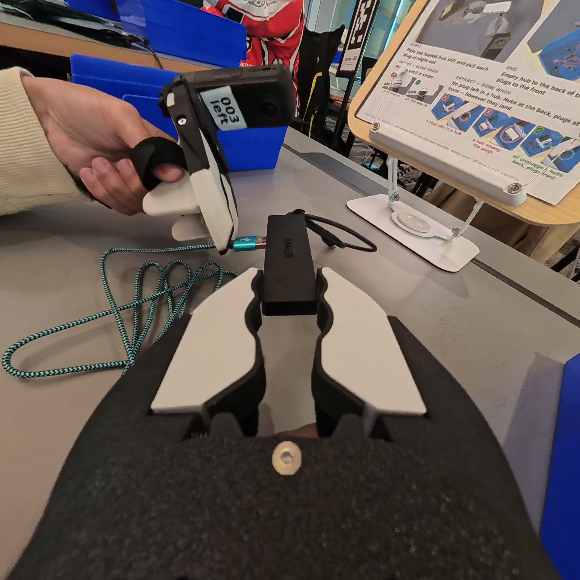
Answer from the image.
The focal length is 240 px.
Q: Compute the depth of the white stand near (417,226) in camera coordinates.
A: 446 mm
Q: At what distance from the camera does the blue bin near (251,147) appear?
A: 439 mm
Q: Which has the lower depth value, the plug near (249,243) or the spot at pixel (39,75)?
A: the plug near (249,243)
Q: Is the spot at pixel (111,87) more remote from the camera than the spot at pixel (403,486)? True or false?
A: true
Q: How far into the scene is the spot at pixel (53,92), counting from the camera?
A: 180 mm
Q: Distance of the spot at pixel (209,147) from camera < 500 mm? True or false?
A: true
